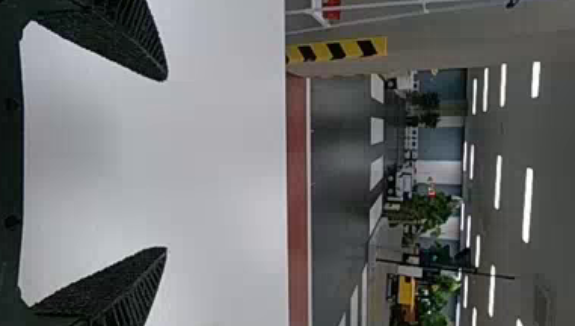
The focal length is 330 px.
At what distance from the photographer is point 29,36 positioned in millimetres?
201

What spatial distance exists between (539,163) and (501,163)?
2.62 metres

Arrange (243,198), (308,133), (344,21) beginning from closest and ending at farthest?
(243,198)
(344,21)
(308,133)

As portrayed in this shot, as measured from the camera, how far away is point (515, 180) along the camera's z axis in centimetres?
637.7

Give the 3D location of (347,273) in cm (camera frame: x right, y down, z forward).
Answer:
(91.1, 167.1, 489.0)

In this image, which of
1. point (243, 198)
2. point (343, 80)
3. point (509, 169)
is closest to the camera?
point (243, 198)

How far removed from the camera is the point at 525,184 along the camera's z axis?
559.7 cm

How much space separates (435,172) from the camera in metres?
11.05

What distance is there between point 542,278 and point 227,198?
602.3cm

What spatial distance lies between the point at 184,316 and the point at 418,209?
9228 mm

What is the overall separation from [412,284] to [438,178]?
392.8 centimetres

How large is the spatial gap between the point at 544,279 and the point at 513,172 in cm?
251.4

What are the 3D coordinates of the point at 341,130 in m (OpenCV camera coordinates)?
(0.742, -0.443, 4.443)

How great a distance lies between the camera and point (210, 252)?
376 mm

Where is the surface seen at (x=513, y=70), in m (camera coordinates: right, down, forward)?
(4.786, -1.966, 6.703)

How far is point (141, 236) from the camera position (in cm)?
28.5

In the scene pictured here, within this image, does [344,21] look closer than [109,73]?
No

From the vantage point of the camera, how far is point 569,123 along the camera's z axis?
3.97 metres

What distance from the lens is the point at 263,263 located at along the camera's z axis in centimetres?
49.2

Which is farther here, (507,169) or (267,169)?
(507,169)

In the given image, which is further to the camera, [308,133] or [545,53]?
[308,133]

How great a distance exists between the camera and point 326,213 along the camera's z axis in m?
3.89

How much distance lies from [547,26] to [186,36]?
193.9cm
